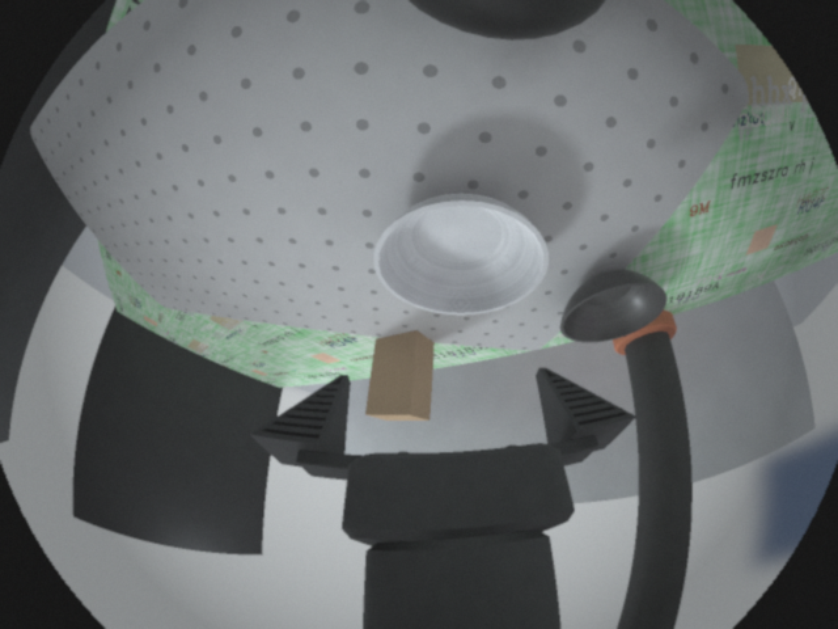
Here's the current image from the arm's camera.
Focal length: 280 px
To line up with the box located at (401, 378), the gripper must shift left.
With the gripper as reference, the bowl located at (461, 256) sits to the right.
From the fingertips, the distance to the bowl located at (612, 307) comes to 20.3 cm.
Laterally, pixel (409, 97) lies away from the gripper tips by 1.7 cm left.
